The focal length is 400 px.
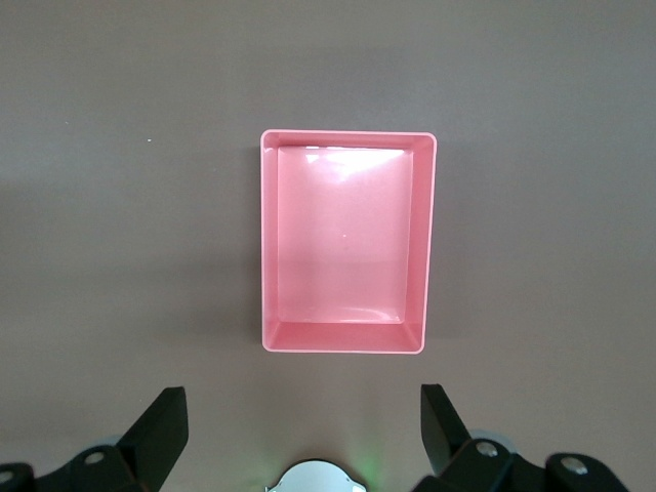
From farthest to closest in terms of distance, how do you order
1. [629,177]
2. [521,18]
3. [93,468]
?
[629,177]
[521,18]
[93,468]

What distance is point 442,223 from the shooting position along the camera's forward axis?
2.154 feet

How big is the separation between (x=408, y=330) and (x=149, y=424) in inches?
22.48

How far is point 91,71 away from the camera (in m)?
0.616

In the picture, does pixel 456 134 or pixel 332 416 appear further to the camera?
pixel 332 416

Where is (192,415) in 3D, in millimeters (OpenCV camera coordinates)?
(-251, 305, 716)

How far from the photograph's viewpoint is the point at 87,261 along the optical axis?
2.193 ft

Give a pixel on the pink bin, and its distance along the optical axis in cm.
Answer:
(344,240), 66.2 cm

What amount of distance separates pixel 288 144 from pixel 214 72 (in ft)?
0.528

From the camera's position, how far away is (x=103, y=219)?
65.6 centimetres

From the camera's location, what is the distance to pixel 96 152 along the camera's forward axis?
2.091 ft

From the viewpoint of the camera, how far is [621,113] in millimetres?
625

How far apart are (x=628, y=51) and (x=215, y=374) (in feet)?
2.808

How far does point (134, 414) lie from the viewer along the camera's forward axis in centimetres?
71.6

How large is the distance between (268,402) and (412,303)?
1.034ft

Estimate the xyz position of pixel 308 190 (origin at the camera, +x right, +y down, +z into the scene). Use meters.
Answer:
(-0.036, -0.094, 0.649)

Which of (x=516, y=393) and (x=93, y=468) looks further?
(x=516, y=393)

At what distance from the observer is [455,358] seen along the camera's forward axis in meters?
0.697
